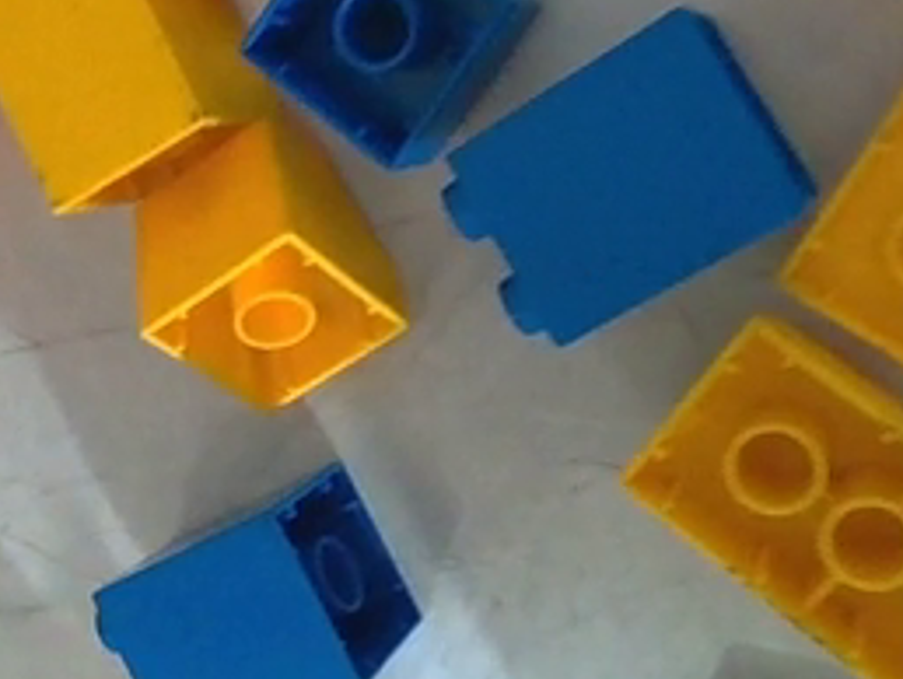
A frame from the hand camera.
If the hand sits mid-frame, which side of it, left or right, has more room to spare because of the blue lego at [631, 176]?
=> left
Where, left or right, would the blue lego at [631, 176] be in a top-bottom flipped copy of the picture?
=> right
